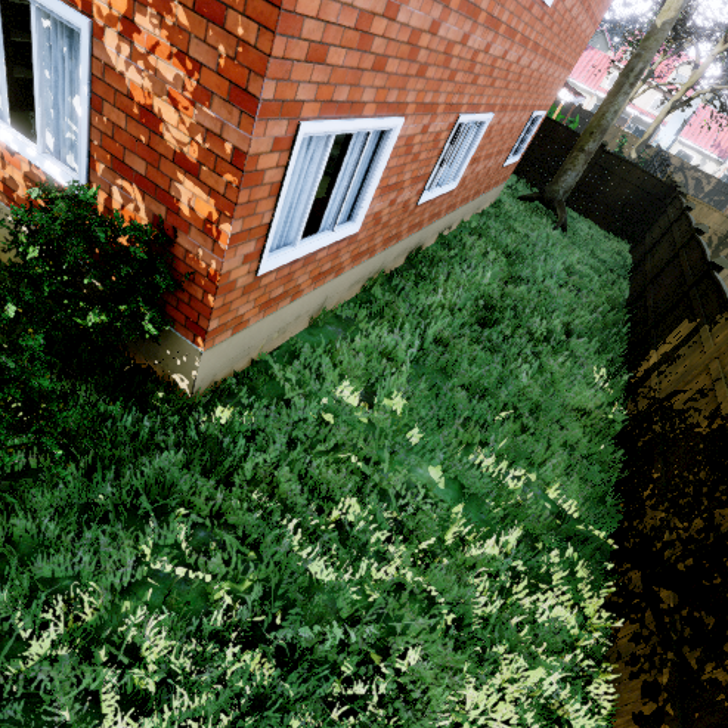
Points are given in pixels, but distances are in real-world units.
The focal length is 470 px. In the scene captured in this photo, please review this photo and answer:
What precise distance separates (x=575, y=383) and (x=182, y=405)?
619 cm

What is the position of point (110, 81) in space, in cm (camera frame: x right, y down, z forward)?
(-190, -211, 356)

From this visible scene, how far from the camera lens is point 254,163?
3.39 m

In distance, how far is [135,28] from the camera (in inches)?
129

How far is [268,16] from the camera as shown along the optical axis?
2.81 m

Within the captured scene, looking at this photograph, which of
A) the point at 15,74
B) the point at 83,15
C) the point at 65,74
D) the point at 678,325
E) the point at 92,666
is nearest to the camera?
the point at 92,666

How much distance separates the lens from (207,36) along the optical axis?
9.98 feet

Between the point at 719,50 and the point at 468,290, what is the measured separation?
2371 centimetres

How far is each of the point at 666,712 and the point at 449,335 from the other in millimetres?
5062

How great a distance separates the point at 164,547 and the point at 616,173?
19368 mm

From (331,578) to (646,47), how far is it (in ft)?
54.1

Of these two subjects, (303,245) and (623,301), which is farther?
(623,301)

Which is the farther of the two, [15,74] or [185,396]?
[15,74]

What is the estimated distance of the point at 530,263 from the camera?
11412 millimetres

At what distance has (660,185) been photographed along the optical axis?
16.9 m

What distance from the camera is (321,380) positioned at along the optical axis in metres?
5.85

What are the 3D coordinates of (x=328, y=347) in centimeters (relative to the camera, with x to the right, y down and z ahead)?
(-46, -21, 617)

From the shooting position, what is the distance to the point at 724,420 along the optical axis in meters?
5.13

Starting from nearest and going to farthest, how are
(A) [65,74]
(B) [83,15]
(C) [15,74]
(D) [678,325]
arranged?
(B) [83,15] < (A) [65,74] < (C) [15,74] < (D) [678,325]

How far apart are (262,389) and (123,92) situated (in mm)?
2969

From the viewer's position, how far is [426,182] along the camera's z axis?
7.27 metres

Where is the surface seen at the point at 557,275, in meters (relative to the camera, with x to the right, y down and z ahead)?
(4.94, -2.26, 12.00)

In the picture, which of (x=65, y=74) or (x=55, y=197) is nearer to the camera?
(x=55, y=197)
